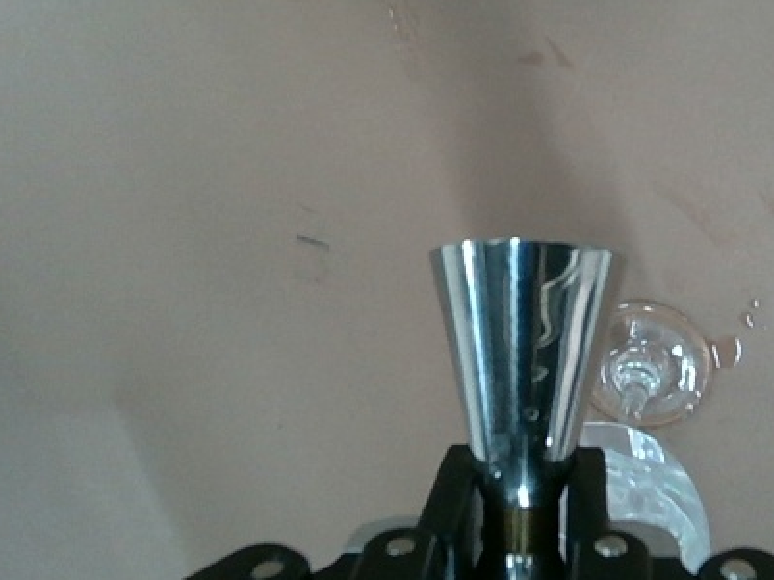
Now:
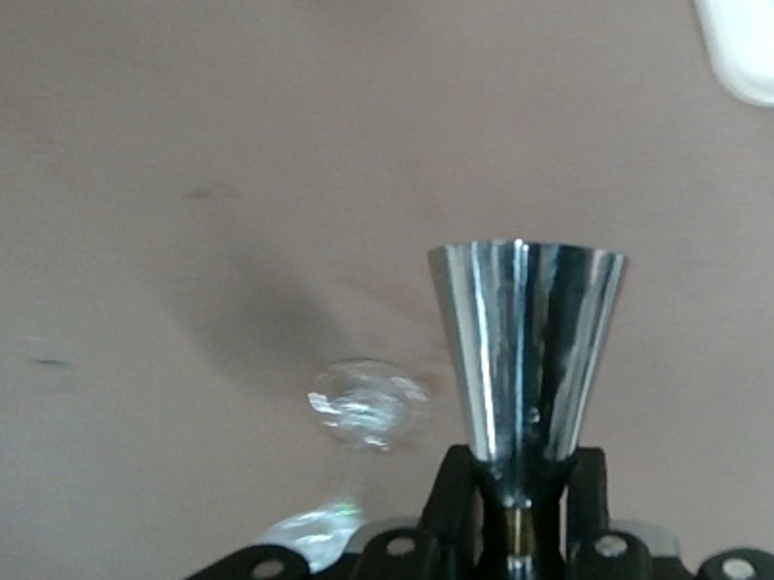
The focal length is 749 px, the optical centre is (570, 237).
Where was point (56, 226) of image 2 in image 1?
[373, 78]
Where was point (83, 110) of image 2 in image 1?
out of view
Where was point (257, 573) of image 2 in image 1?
on the gripper
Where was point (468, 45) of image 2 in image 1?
out of view
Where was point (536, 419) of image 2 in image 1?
moved
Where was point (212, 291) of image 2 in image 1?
[509, 182]
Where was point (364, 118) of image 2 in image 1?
out of view
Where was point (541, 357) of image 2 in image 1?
moved
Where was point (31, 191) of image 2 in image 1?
[361, 35]
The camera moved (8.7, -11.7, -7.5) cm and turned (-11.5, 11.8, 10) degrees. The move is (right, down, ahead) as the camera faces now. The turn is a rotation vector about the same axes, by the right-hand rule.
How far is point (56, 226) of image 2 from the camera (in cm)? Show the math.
Same point in image 1: (373, 78)
Lens distortion: small
With the camera's turn undone = (373, 78) rotated by (11.5, -11.8, -10) degrees = (133, -52)
Shift in y = -52 - 226 = -278 px
Pixels from centre = -52 - 237 = -289 px
Depth = (focal length * move down - pixels from centre * move ahead) / shift = (749 * (-11.7) - (-289) * (-7.5)) / (-278) = (-8763.3 - 2167.5) / (-278) = -10930.8 / (-278) = 39.3 cm
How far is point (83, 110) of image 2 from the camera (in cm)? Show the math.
Same point in image 1: out of view, so can't triangulate
Depth: about 36.7 cm
